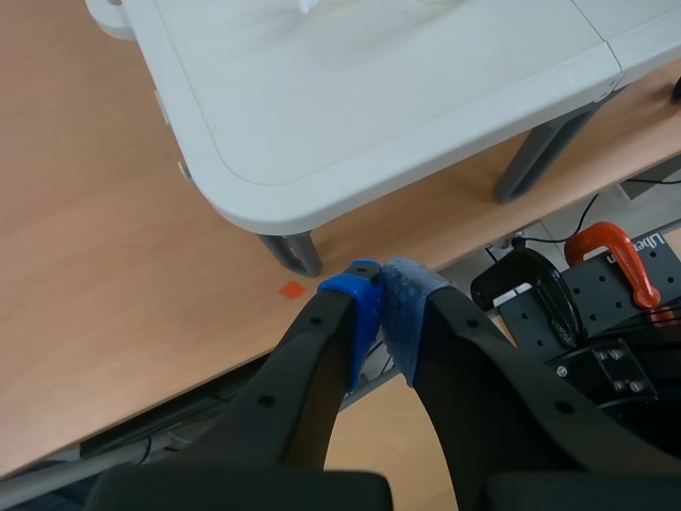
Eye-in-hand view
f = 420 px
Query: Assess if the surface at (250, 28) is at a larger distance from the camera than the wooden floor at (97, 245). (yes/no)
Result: no
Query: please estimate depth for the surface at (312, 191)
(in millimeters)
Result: 249 millimeters
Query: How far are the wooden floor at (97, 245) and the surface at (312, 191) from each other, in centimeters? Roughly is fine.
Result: 36 centimeters
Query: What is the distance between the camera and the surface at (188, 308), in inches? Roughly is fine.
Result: 18 inches
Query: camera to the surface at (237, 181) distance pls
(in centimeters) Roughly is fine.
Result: 25 centimeters
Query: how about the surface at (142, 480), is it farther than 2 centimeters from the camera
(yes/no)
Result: yes
